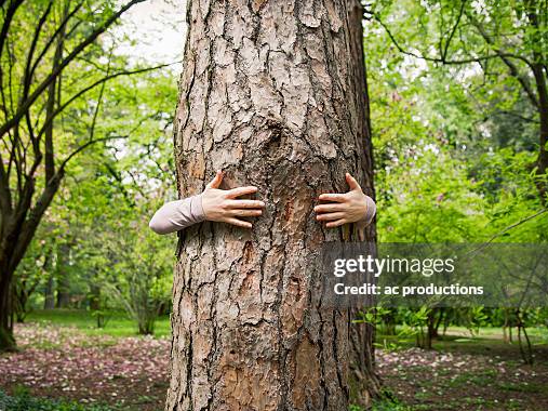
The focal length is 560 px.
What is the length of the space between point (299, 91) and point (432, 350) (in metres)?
8.58

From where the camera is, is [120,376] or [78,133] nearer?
[120,376]

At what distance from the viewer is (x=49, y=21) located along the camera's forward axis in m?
9.27

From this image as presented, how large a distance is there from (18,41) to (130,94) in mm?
2203

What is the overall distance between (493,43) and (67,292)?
20.5 m

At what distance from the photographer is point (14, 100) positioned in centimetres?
1068

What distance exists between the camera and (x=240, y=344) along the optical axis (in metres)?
1.78

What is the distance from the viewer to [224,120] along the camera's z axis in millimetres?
1849

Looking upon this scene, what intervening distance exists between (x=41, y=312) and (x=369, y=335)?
59.1 ft

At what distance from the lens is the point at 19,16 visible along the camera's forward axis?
9829 millimetres

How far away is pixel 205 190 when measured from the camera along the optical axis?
184 cm

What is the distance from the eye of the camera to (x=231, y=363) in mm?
1788

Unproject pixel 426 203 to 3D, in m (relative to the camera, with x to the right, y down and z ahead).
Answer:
(2.23, -0.02, 8.26)

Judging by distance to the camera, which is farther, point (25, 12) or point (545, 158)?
point (25, 12)

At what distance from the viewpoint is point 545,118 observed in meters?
6.99

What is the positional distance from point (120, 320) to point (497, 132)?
15.7 metres

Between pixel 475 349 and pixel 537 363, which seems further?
pixel 475 349

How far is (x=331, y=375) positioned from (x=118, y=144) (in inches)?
632

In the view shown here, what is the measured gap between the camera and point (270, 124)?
1.80m

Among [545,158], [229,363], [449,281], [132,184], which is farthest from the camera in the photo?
[132,184]

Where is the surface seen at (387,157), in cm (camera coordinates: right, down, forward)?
(332, -141, 1644)

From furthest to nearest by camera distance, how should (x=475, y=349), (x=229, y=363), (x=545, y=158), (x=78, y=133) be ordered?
(x=78, y=133) > (x=475, y=349) > (x=545, y=158) > (x=229, y=363)

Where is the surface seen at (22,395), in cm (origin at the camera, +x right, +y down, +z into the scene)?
(-223, 168, 492)
